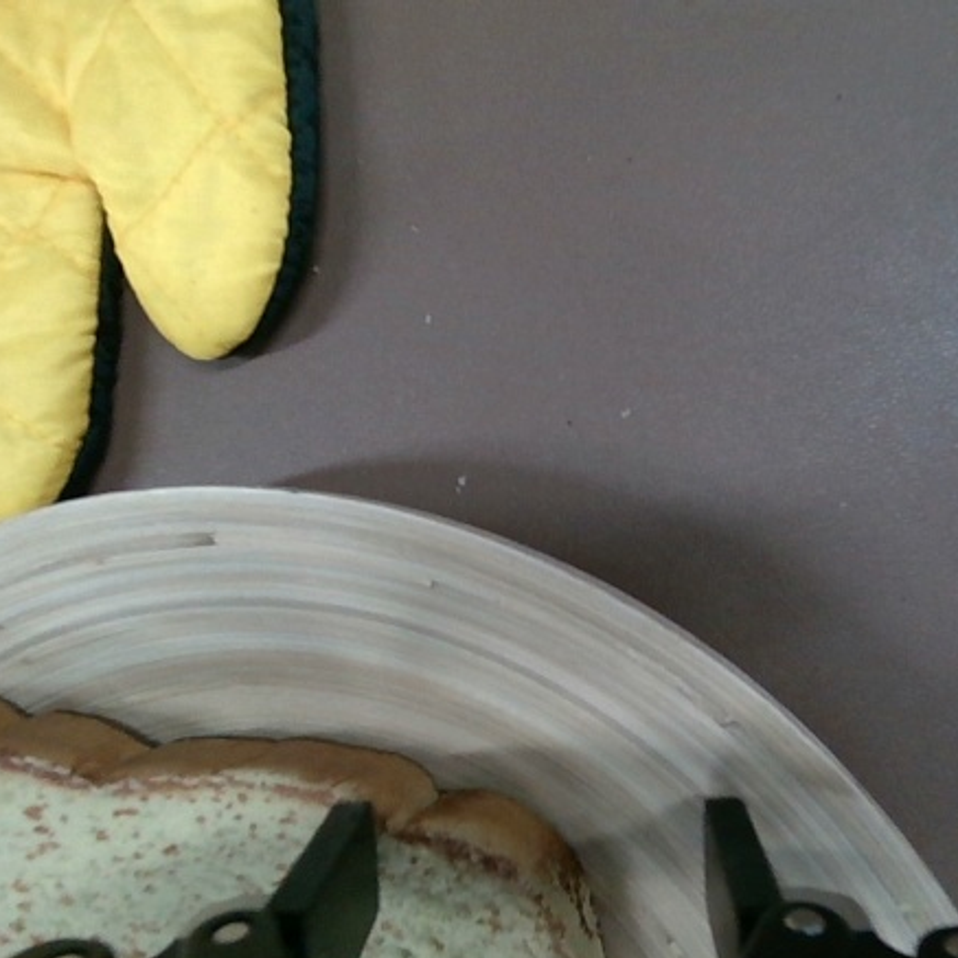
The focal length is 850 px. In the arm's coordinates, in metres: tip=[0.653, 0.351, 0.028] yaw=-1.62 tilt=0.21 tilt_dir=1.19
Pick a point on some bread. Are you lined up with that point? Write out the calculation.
Bread: pixel (44, 827)
Going straight down, the gripper lands at: (537, 838)
Gap right in the image ≈ -0.093 m
Gap up in the image ≈ 0.003 m
Image right, in the arm's axes = (cos(yaw), sin(yaw)) = (cos(-1.62), sin(-1.62)) = (-0.049, -0.999)
Image up, in the arm's axes = (-sin(yaw), cos(yaw)) = (0.999, -0.049)
Move = gap right * image right + gap up * image up = -0.093 * (-0.049, -0.999) + 0.003 * (0.999, -0.049) = (0.008, 0.093) m
Goal = tip + move = (0.653, 0.351) + (0.008, 0.093) = (0.661, 0.444) m
Distance to move = sqrt(0.008^2 + 0.093^2) = 0.093 m
Lined up (within 0.02 m)? 0.093 >= 0.02, so no
